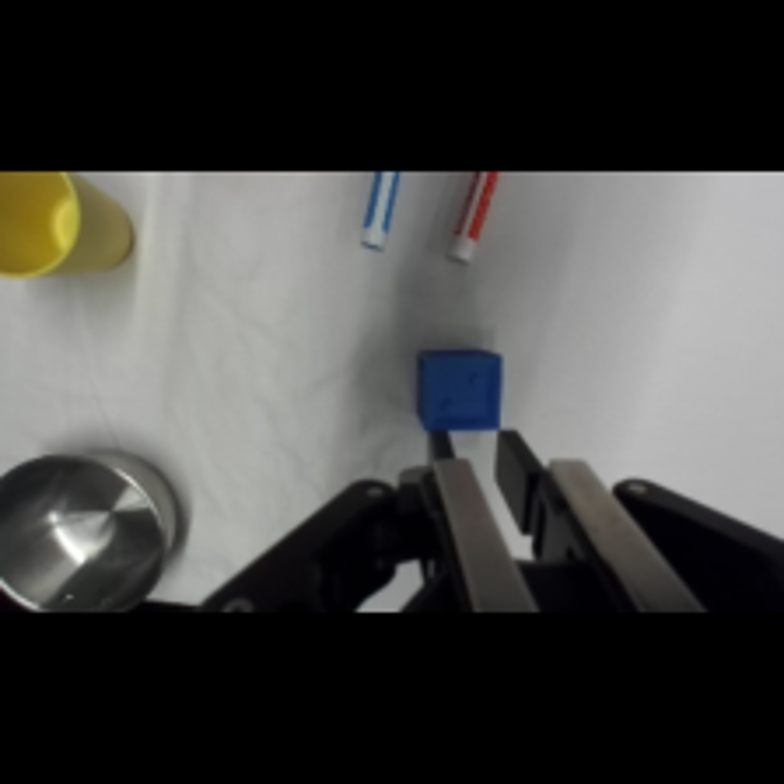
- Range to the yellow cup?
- Roughly 309mm from the viewpoint.
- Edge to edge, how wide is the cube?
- About 59mm across.
